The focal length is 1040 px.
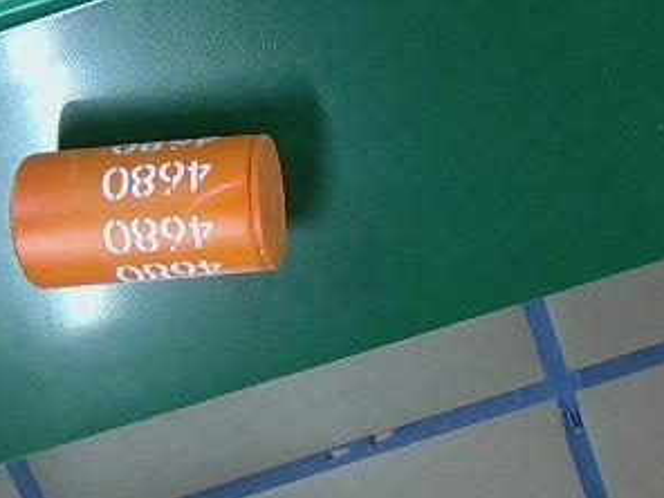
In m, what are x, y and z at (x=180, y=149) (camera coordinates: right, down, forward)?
(-0.051, -0.034, 0.363)

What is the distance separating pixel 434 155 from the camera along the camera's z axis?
0.367 meters

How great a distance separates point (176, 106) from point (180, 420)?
6.92 inches

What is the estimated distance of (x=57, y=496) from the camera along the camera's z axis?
511 mm

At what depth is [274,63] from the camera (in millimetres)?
362

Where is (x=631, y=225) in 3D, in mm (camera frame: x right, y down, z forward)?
(107, -8, 367)

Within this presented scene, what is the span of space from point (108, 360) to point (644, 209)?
0.205 metres

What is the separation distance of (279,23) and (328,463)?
0.223 metres

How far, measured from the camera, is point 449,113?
1.185 feet

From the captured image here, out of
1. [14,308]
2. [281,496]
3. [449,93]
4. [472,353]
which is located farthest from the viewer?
[281,496]

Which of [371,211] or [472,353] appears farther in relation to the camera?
[472,353]

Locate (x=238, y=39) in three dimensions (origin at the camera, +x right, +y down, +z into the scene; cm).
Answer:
(-3.2, -7.2, 36.1)

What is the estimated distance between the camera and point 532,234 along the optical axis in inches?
14.63

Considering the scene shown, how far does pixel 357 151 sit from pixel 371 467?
0.183 m

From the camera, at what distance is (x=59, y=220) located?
0.362 meters

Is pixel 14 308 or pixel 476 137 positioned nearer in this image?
pixel 476 137

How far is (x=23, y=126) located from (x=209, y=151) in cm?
7.0

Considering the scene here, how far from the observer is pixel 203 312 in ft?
1.299

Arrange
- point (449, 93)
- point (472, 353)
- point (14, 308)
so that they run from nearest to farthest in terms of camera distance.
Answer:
point (449, 93), point (14, 308), point (472, 353)

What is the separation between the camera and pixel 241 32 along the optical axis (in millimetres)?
360

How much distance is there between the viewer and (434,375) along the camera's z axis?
47.4 cm

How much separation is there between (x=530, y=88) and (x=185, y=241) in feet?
0.421

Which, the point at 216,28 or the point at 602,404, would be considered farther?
the point at 602,404
